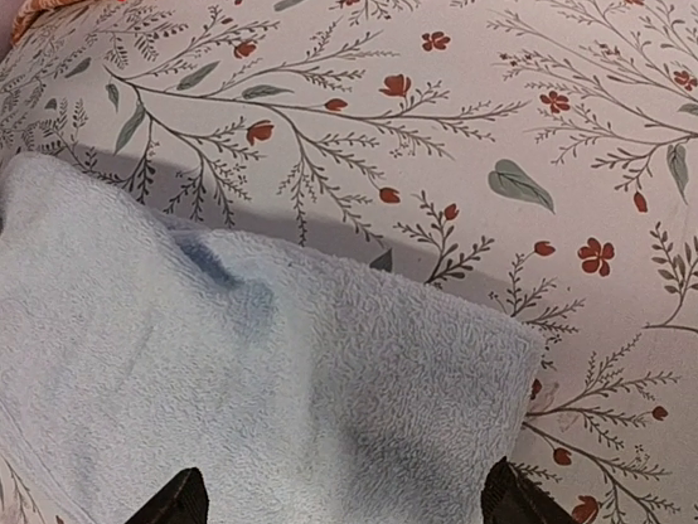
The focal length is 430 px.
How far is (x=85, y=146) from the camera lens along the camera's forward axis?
0.25 metres

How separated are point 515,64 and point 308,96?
4.37 inches

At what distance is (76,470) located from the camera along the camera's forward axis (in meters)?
0.15

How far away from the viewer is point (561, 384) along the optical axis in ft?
0.47

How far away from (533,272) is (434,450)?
79 mm

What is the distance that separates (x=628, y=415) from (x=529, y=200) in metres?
0.10

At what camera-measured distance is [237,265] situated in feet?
0.52

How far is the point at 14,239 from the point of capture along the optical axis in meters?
0.20

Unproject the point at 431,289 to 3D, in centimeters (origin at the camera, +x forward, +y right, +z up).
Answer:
(14.8, 2.9, -0.9)

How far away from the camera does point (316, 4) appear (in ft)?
0.80

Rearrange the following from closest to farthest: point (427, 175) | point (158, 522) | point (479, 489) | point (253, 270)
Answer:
point (158, 522) → point (479, 489) → point (253, 270) → point (427, 175)

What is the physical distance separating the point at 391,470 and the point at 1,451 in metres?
0.23

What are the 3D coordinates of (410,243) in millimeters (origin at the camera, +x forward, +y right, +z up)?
(175, 25, 8)

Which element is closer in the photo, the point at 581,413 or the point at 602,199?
the point at 581,413

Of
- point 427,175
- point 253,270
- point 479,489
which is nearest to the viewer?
point 479,489

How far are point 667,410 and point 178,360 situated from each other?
19.9 cm

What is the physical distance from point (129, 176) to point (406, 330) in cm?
18.4

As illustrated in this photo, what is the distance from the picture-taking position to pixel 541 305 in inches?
6.12

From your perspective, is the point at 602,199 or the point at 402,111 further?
the point at 402,111

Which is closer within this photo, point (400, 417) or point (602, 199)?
point (400, 417)

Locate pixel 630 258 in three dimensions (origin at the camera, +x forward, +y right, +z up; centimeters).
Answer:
(15.3, 11.7, 0.2)

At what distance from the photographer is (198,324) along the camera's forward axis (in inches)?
6.52

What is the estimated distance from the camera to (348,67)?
8.55 inches
